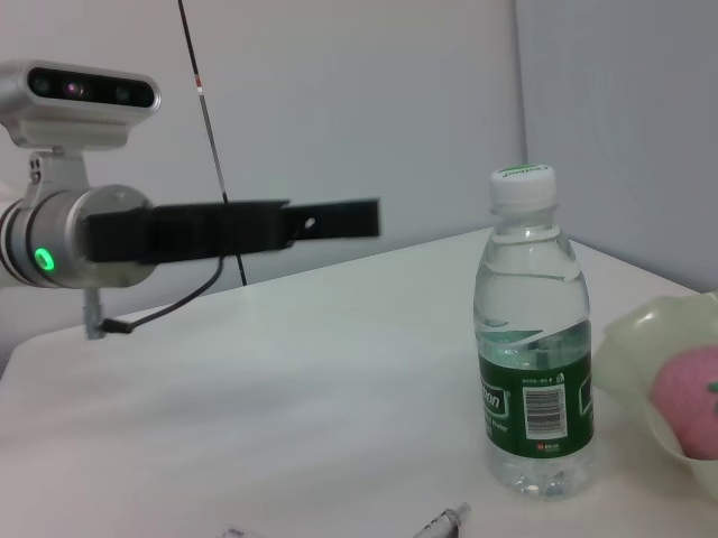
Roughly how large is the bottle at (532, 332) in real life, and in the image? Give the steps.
True size ≈ 17.9 cm
Endpoints: (524, 166), (540, 497)
Size in the image = sqrt((540 - 524)^2 + (497 - 166)^2) = 331 px
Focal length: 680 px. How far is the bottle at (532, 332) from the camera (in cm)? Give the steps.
Depth = focal length * true size / size in the image = 680 * 17.9 / 331 = 36.8 cm
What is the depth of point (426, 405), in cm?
47.8
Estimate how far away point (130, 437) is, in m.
0.494
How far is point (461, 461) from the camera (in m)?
0.414
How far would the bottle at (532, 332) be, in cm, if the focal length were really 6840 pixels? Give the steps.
Depth = focal length * true size / size in the image = 6840 * 17.9 / 331 = 369.9 cm
